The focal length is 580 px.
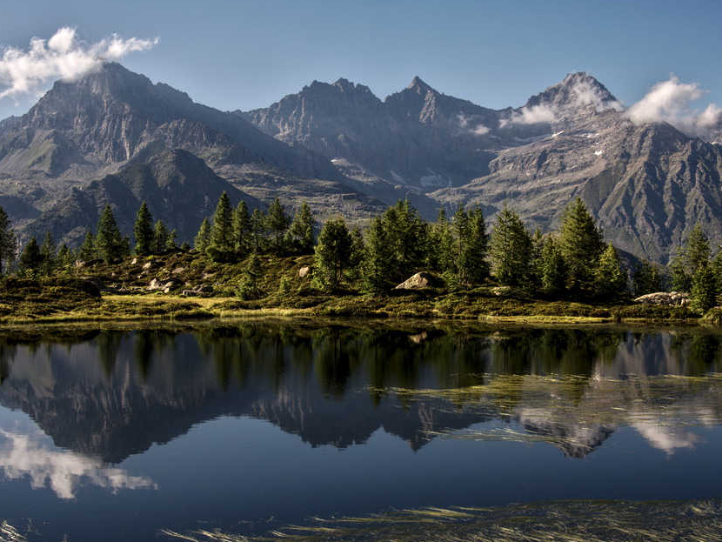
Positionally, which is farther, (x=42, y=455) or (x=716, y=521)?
(x=42, y=455)

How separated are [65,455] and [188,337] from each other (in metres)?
43.8

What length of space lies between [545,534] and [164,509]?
11.5m

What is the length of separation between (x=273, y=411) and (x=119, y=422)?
7.83m

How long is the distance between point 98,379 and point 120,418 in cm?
1176

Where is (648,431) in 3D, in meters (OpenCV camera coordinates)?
(13.37, 7.48, 27.04)

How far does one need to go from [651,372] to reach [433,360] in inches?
653

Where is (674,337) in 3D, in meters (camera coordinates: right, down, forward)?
(38.06, 8.13, 71.16)

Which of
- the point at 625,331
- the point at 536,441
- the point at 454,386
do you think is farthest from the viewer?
the point at 625,331

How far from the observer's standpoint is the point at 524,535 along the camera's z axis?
1572 cm

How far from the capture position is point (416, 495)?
62.8ft

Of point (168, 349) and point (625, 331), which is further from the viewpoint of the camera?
point (625, 331)

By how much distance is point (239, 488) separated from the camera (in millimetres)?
19871

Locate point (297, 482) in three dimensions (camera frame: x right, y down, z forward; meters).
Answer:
(-2.27, 7.62, 20.55)

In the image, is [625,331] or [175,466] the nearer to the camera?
[175,466]

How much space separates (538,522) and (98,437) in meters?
19.6

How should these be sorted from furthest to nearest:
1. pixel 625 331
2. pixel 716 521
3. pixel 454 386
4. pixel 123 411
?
pixel 625 331 → pixel 454 386 → pixel 123 411 → pixel 716 521

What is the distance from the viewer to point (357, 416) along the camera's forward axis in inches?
1188

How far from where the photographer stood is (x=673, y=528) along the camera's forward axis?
642 inches

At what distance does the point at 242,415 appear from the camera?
30738mm

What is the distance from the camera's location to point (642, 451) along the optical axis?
2398 cm

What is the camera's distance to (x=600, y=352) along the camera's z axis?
5546 centimetres

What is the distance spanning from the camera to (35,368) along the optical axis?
44.3 meters
